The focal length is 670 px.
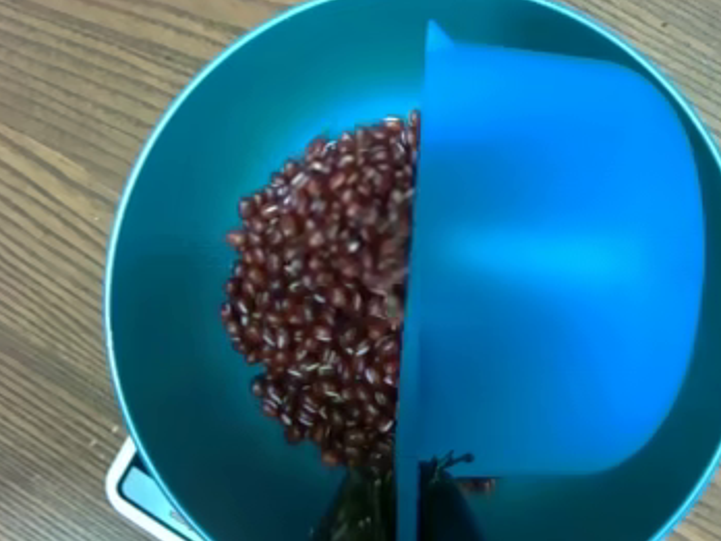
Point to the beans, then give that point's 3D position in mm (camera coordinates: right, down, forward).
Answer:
[311,309], at (-15, 12, 213)

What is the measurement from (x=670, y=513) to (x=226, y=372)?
0.429 feet

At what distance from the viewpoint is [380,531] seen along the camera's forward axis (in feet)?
0.234

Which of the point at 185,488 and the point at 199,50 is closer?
the point at 185,488

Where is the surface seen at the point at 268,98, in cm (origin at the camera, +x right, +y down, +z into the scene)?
(-2.6, -5.0, 19.7)

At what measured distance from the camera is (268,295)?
0.707 feet

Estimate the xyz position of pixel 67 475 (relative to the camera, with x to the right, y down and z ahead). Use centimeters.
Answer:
(-11.8, 8.3, 28.4)

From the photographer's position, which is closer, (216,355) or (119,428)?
(216,355)

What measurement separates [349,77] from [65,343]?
0.167 m

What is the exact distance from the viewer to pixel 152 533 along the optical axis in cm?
26.6

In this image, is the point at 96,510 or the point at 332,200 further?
the point at 96,510

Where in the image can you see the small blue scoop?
[564, 280]

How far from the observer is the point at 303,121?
0.703 feet

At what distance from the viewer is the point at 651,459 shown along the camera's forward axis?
17.5 cm

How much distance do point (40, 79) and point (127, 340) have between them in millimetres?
162

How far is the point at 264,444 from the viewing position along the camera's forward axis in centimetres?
20.8

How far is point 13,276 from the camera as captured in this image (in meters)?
0.288

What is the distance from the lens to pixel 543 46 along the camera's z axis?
6.84 inches

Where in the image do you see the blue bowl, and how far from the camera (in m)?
(152, 280), 0.190 m

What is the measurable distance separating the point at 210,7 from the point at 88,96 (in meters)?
0.063
